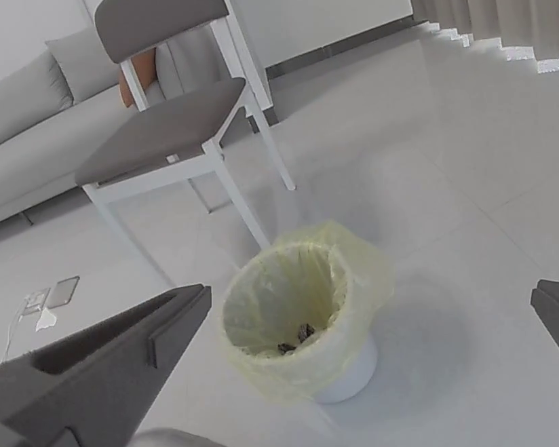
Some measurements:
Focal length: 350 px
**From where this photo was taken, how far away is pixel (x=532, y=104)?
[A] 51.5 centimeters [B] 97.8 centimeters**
[B] 97.8 centimeters

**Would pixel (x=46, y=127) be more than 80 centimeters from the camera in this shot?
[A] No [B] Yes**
[B] Yes

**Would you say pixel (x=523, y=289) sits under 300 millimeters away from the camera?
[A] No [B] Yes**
[A] No

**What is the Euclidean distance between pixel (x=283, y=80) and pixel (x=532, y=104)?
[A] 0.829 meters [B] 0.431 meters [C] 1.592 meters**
[C] 1.592 meters

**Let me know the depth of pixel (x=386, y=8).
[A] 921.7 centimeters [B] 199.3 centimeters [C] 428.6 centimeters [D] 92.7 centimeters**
[B] 199.3 centimeters

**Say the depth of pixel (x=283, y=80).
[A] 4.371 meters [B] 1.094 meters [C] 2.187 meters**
[C] 2.187 meters

